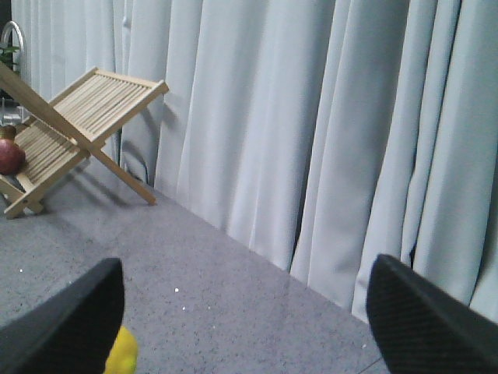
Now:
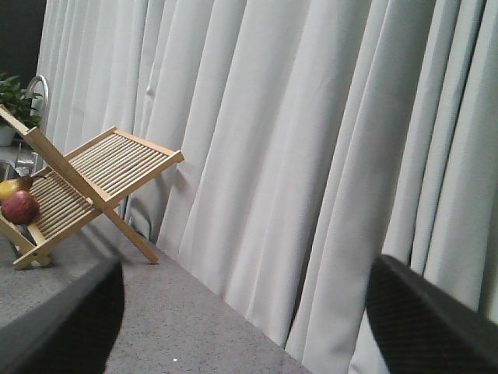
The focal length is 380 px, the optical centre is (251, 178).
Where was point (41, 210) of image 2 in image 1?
[28, 159]
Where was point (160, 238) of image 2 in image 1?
[157, 180]
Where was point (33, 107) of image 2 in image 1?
[14, 62]
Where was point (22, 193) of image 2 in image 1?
[4, 142]
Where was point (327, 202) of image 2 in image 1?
[323, 116]
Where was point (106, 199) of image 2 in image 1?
[91, 139]
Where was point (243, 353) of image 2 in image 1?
[248, 279]
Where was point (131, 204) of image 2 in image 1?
[124, 148]
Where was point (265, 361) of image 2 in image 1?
[270, 285]
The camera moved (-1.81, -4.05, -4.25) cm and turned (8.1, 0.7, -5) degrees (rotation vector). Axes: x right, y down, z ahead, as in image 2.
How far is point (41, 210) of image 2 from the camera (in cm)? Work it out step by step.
Match in image 1: (28, 159)
Lens distortion: small
With the camera's turn undone = (28, 159) rotated by (-8.1, -0.7, 5) degrees = (22, 193)
Parallax in x = 22 − 41 = -19 px
Pixels from centre = 22 − 251 = -229 px
Depth = (focal length × move right − pixels from centre × move ahead) / parallax = (380 × (-1.81) − (-229) × (-4.25)) / (-19) = (-687.8 − 973.25) / (-19) = -1661.05 / (-19) = 87.4 cm
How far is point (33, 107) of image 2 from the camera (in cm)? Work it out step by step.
Match in image 1: (14, 62)
Lens distortion: small
With the camera's turn undone = (14, 62) rotated by (-8.1, -0.7, 5) degrees = (25, 98)
Parallax in y = 98 − 107 = -9 px, too small to triangulate
Depth by eye ≈ 191.2 cm
